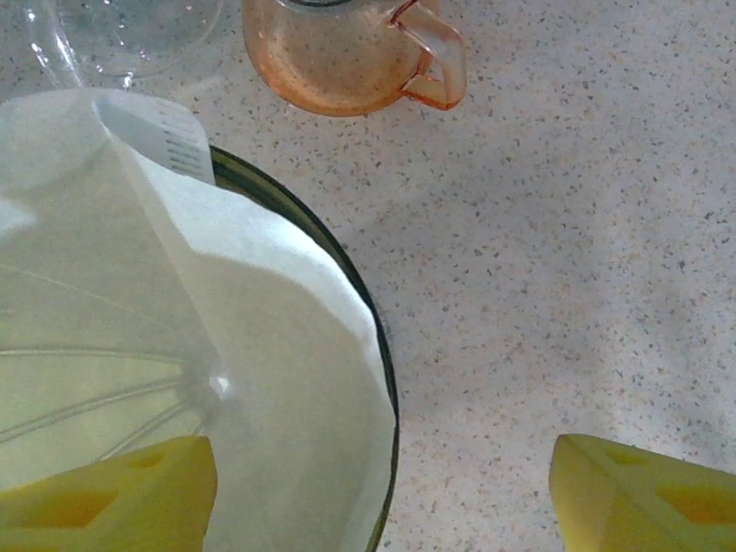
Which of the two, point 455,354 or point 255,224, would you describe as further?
point 455,354

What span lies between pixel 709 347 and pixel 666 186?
0.089 metres

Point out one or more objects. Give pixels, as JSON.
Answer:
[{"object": "carafe", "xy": [335, 50]}, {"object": "coffee filter", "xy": [274, 337]}, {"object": "dripper", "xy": [390, 388]}]

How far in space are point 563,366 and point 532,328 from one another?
0.026 metres

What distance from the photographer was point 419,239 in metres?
0.261

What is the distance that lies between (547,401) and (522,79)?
0.177 meters

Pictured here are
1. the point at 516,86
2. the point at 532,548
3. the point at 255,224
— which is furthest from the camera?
the point at 516,86

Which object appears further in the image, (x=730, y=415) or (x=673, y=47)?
(x=673, y=47)

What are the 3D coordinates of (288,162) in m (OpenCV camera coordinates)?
(-0.043, -0.061, 0.266)

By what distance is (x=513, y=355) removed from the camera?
25.4 centimetres

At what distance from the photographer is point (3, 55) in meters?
0.273

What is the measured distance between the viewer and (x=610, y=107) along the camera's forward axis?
10.55 inches

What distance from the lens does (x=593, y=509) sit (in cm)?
7.6

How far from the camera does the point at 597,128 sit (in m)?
0.267

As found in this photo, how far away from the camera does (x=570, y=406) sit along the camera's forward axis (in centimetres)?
25.1

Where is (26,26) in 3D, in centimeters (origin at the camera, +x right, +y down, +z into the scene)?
(-19.1, -14.0, 27.5)

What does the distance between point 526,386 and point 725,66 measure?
213mm

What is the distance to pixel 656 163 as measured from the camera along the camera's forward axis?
264 mm
